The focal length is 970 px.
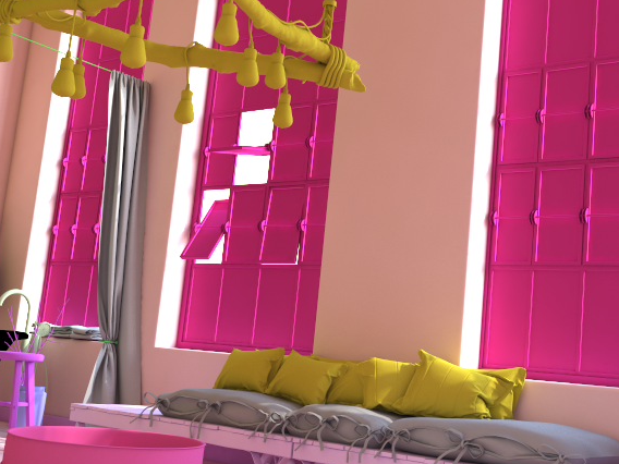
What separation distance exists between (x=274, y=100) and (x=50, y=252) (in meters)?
2.70

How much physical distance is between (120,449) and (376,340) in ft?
6.79

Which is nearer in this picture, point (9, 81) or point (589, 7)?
point (589, 7)

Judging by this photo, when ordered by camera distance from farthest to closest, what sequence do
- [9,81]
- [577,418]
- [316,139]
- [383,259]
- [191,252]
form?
[9,81] → [191,252] → [316,139] → [383,259] → [577,418]

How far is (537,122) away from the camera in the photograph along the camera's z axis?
553 centimetres

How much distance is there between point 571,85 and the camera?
543 centimetres

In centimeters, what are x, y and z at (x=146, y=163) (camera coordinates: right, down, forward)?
(-125, -53, 750)

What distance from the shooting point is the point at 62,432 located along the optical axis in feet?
15.8

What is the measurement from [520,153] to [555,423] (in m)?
1.58

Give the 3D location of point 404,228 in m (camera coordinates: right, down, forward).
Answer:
(0.57, -0.02, 5.78)

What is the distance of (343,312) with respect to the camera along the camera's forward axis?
5.98 m

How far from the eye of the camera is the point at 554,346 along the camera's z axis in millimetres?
5252

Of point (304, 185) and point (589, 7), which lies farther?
point (304, 185)

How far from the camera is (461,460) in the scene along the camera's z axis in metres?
4.48

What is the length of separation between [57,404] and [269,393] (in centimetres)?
275

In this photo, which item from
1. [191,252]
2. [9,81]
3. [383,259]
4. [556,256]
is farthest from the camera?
[9,81]

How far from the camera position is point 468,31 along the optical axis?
570 cm

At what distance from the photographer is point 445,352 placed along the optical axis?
5452mm

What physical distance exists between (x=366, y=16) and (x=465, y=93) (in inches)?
39.9

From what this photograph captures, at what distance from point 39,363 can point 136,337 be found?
48.3 inches

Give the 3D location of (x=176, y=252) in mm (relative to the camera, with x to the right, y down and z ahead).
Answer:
(-983, 146, 7244)

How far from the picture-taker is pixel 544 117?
551 centimetres

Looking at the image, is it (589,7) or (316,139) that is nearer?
(589,7)
